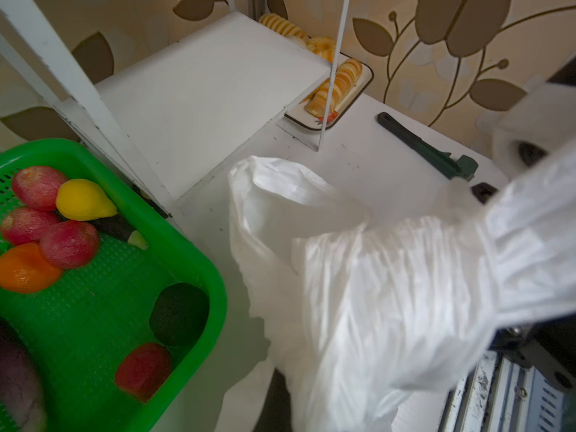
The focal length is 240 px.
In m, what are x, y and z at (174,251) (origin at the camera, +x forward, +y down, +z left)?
(0.300, 0.040, 0.136)

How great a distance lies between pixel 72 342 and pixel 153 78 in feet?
1.092

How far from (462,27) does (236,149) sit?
1.627ft

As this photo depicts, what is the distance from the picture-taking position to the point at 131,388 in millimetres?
262

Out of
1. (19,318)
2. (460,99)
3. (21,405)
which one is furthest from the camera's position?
(460,99)

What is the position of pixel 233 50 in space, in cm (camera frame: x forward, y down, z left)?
(34.9, -22.0, 7.7)

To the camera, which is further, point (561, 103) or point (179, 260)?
point (179, 260)

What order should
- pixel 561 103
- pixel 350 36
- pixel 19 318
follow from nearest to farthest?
pixel 561 103, pixel 19 318, pixel 350 36

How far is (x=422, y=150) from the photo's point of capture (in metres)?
0.484

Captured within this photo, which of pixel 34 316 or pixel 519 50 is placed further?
pixel 519 50

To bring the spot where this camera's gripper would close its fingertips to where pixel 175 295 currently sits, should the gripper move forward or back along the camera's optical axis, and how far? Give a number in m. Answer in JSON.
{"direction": "forward", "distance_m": 0.200}

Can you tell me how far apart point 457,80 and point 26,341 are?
828 millimetres

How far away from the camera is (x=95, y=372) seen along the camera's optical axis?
0.311 m

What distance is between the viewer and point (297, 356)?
78 mm

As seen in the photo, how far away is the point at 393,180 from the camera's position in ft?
1.505

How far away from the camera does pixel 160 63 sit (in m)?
0.331

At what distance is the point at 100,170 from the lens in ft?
1.093

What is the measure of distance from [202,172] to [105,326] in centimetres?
25.0

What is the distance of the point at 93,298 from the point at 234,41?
1.298ft

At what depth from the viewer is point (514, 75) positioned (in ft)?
1.414

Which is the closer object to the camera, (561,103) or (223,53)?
(561,103)

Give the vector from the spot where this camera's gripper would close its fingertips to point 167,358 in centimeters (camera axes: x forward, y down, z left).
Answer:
(19.5, 10.4, 14.3)

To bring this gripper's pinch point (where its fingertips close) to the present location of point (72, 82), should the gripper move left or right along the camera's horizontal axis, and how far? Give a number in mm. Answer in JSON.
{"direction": "left", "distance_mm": 112}

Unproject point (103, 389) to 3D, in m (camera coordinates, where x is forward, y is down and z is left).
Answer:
(0.303, 0.196, 0.221)

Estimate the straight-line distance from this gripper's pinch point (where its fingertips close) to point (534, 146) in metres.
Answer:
0.105

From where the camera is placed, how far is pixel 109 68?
47.6 centimetres

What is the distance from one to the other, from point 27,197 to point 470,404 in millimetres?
625
